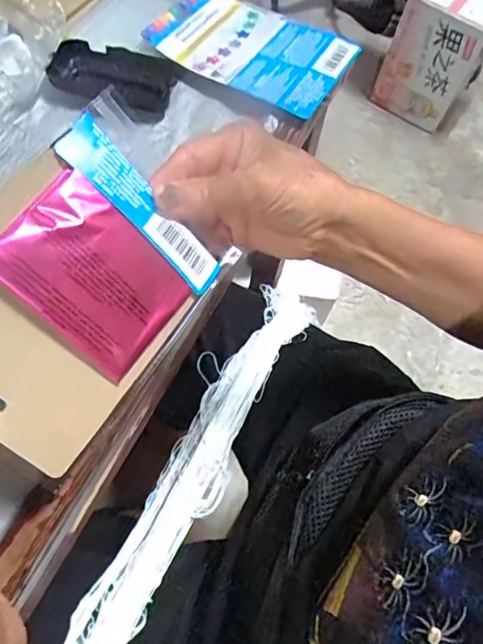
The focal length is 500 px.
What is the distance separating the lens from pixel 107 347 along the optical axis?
265 millimetres

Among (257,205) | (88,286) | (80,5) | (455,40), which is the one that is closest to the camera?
(88,286)

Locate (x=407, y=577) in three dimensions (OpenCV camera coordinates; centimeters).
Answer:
(8.0, 12.2, 23.8)

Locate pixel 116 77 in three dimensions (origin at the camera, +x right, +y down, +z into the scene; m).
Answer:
(-0.116, -0.227, 0.458)

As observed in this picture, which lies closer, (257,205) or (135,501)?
(257,205)

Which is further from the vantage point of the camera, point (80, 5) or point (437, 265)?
point (80, 5)

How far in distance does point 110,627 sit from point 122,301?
33.3 centimetres

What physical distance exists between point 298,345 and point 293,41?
0.993 feet

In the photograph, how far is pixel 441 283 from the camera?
0.354m

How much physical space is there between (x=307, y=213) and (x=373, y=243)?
58 millimetres

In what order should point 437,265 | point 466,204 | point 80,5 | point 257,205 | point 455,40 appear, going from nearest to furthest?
point 257,205 < point 437,265 < point 80,5 < point 455,40 < point 466,204

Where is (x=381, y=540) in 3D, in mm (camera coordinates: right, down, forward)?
(75, 117, 267)

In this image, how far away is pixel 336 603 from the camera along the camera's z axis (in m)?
0.264

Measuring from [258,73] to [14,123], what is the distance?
22.1 cm

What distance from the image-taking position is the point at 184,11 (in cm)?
48.7

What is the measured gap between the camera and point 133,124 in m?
0.440

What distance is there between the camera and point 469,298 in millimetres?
359

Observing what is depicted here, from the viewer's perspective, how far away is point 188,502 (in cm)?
48.3

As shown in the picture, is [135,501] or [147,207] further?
[135,501]

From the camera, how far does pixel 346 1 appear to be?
1518 mm

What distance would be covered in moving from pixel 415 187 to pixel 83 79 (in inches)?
46.66

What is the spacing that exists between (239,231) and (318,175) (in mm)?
66

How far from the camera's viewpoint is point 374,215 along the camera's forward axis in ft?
1.058
